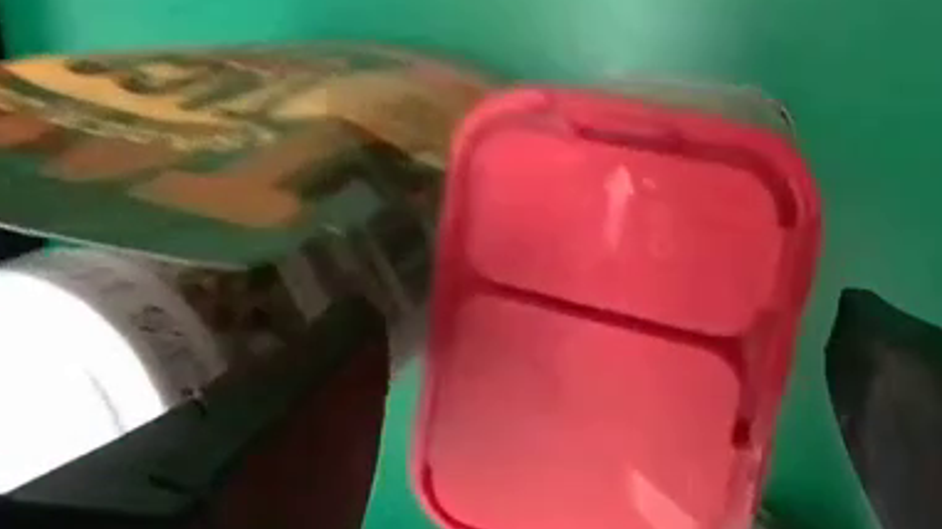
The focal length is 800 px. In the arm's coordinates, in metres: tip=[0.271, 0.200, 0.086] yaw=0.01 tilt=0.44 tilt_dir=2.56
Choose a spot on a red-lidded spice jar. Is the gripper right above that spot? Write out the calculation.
Red-lidded spice jar: pixel (614, 337)
Spot straight below the gripper: (606, 335)
Error right in the image ≈ 0.003 m
Error up in the image ≈ 0.002 m
Image right, in the arm's axes = (cos(yaw), sin(yaw)) = (cos(0.01), sin(0.01)) = (1.000, 0.010)
Image up, in the arm's axes = (-sin(yaw), cos(yaw)) = (-0.010, 1.000)
Move = error right * image right + error up * image up = 0.003 * (1.000, 0.010) + 0.002 * (-0.010, 1.000) = (0.003, 0.002) m
Goal = tip + move = (0.271, 0.200) + (0.003, 0.002) = (0.274, 0.202) m
Length of the move = sqrt(0.003^2 + 0.002^2) = 0.004 m
Lined up (within 0.02 m)? 0.004 < 0.02, so yes
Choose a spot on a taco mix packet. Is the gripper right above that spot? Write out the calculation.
Taco mix packet: pixel (203, 149)
Spot straight below the gripper: (606, 335)
Error right in the image ≈ -0.039 m
Error up in the image ≈ 0.026 m
Image right, in the arm's axes = (cos(yaw), sin(yaw)) = (cos(0.01), sin(0.01)) = (1.000, 0.010)
Image up, in the arm's axes = (-sin(yaw), cos(yaw)) = (-0.010, 1.000)
Move = error right * image right + error up * image up = -0.039 * (1.000, 0.010) + 0.026 * (-0.010, 1.000) = (-0.039, 0.026) m
Goal = tip + move = (0.271, 0.200) + (-0.039, 0.026) = (0.232, 0.226) m
Length of the move = sqrt((-0.039)^2 + 0.026^2) = 0.047 m
Lined up (within 0.02 m)? 0.047 >= 0.02, so no
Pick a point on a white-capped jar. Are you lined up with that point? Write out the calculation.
White-capped jar: pixel (28, 391)
Spot straight below the gripper: (606, 335)
Error right in the image ≈ -0.054 m
Error up in the image ≈ 0.000 m
Image right, in the arm's axes = (cos(yaw), sin(yaw)) = (cos(0.01), sin(0.01)) = (1.000, 0.010)
Image up, in the arm's axes = (-sin(yaw), cos(yaw)) = (-0.010, 1.000)
Move = error right * image right + error up * image up = -0.054 * (1.000, 0.010) + 0.000 * (-0.010, 1.000) = (-0.054, -0.001) m
Goal = tip + move = (0.271, 0.200) + (-0.054, -0.001) = (0.217, 0.199) m
Length of the move = sqrt((-0.054)^2 + (-0.001)^2) = 0.054 m
Lined up (within 0.02 m)? 0.054 >= 0.02, so no
